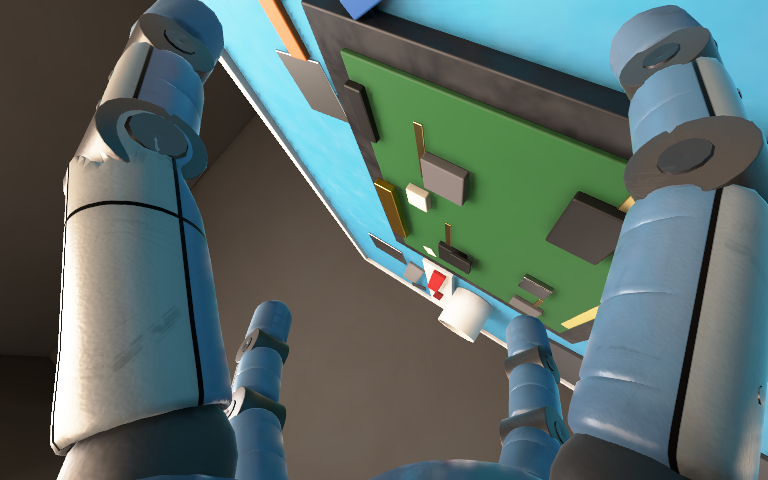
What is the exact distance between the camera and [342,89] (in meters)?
0.372

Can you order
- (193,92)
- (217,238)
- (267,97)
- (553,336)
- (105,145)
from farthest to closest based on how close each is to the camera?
1. (217,238)
2. (553,336)
3. (267,97)
4. (193,92)
5. (105,145)

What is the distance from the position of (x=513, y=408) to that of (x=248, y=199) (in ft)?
9.430

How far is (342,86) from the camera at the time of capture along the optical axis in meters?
0.367

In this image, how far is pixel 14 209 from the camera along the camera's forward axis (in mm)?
2000

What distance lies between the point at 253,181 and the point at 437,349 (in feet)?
6.080

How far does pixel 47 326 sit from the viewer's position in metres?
2.473

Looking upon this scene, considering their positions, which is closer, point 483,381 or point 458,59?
point 458,59

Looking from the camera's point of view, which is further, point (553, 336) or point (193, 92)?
point (553, 336)

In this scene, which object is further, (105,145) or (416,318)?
(416,318)

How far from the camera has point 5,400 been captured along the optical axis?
2.015 metres

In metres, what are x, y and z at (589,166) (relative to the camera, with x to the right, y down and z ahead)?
(0.141, -0.050, 0.249)

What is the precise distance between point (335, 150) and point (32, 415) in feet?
8.650

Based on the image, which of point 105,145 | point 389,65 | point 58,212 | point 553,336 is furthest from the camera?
point 58,212

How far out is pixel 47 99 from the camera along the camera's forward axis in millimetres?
1886

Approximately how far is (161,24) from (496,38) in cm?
21.4

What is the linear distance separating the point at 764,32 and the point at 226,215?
293.2 cm

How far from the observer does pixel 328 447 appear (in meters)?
2.074

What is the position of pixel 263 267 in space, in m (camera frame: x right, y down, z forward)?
(-0.845, 0.193, 2.545)

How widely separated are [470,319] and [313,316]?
168.4 cm

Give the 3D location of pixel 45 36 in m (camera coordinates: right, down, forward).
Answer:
(-1.645, -0.989, 1.764)

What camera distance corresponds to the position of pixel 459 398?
6.718ft

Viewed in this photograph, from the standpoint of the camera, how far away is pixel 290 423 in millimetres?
2154
